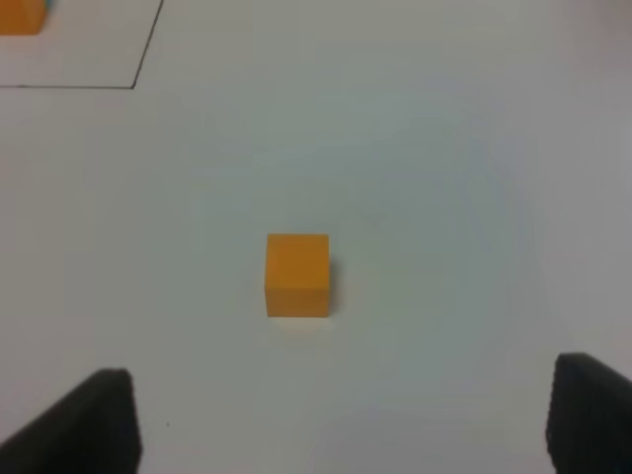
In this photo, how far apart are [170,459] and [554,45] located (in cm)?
48.8

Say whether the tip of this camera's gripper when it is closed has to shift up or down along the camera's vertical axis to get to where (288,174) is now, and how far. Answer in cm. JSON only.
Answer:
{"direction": "up", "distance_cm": 7.9}

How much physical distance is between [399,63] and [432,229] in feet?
0.63

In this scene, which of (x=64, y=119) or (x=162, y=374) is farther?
(x=64, y=119)

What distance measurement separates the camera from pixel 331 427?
34.5cm

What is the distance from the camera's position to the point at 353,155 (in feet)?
1.56

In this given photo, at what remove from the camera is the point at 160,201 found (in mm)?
444

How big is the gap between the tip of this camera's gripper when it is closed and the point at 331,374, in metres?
0.25

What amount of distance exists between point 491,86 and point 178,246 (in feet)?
1.01

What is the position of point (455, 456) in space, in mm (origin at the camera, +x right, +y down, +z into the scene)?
(76, 121, 336)

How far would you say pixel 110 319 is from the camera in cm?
38.4

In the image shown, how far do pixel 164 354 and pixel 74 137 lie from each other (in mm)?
212

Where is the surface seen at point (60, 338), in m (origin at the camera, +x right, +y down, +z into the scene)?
(-0.159, 0.062, 0.376)

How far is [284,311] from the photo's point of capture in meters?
0.39

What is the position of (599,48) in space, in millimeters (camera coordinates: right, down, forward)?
(263, -177, 568)

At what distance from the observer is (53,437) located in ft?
0.29

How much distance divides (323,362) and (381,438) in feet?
0.18

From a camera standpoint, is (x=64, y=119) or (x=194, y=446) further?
(x=64, y=119)

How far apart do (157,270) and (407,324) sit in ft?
0.56

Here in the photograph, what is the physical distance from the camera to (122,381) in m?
0.11

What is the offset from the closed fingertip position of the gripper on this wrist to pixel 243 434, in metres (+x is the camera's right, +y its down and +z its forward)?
(-0.045, 0.081, 0.222)

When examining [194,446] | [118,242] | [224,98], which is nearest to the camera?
[194,446]

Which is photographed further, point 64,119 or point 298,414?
point 64,119

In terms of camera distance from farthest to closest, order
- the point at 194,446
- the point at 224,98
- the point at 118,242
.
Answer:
the point at 224,98 > the point at 118,242 > the point at 194,446

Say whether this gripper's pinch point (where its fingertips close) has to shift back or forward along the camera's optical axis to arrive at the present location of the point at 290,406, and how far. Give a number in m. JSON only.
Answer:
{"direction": "forward", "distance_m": 0.232}

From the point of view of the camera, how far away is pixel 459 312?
1.287 feet

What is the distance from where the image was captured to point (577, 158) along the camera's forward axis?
0.48 m
